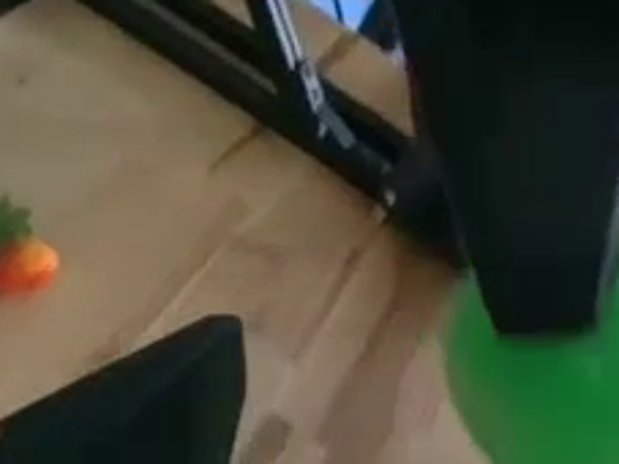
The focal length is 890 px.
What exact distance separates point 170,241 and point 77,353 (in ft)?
0.34

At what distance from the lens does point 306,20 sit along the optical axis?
2.729ft

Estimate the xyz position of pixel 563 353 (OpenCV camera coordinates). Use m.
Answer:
(0.028, 0.014, 0.096)

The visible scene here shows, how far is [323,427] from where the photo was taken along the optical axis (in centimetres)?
56.6

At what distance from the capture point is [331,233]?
0.68m

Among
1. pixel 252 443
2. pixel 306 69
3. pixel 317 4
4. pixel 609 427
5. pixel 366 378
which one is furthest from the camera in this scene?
pixel 317 4

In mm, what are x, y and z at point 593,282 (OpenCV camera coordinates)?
(30, 5, 90)

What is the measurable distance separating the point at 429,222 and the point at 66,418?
629mm

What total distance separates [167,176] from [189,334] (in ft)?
1.82

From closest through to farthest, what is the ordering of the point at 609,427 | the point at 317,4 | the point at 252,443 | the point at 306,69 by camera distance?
the point at 609,427 < the point at 252,443 < the point at 306,69 < the point at 317,4

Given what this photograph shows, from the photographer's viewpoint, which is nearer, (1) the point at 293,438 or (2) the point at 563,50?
(2) the point at 563,50

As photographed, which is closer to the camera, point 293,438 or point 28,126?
point 293,438

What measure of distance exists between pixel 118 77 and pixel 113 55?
0.95 inches

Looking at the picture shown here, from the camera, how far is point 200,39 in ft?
2.39

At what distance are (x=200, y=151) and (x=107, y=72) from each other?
9.1 cm

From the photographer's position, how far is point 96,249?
0.58 m

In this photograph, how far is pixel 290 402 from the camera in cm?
56.8

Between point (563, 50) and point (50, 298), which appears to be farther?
point (50, 298)

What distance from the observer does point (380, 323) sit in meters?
0.64

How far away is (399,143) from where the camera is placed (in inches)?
29.60

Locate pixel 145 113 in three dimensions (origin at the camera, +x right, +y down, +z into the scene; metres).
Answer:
(-0.115, -0.088, 0.677)

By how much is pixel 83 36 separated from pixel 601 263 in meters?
0.66

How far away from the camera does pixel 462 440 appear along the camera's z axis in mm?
598
